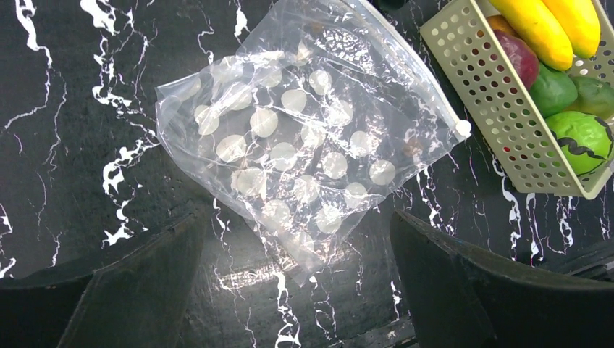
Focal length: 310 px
distance camera to the bag at (301, 127) ... 333 millimeters
the green fruit at (581, 130) sideways correction ... Right 319 millimeters
